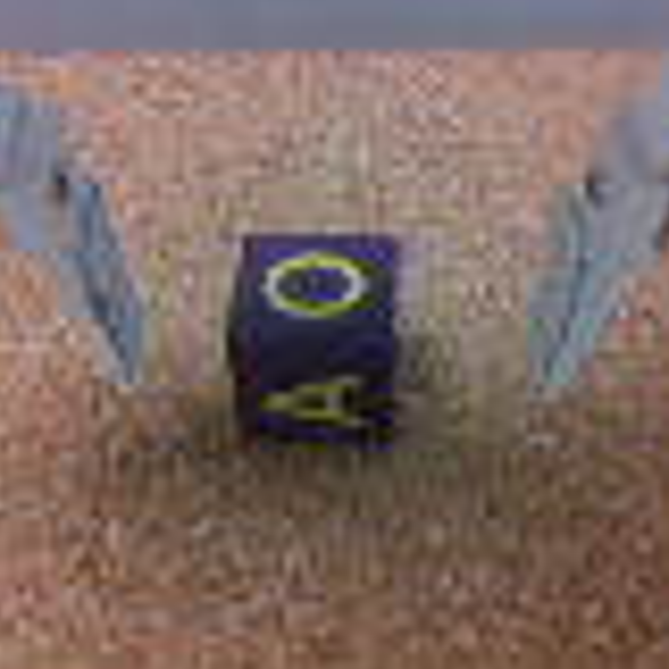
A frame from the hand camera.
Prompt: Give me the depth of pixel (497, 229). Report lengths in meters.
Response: 0.253 m

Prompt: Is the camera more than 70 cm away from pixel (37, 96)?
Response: no

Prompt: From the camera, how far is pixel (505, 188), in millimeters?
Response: 266 mm

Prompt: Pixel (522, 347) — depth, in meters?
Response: 0.222 m

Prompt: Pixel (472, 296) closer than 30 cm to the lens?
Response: yes

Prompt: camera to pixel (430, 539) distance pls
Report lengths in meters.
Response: 0.186 m

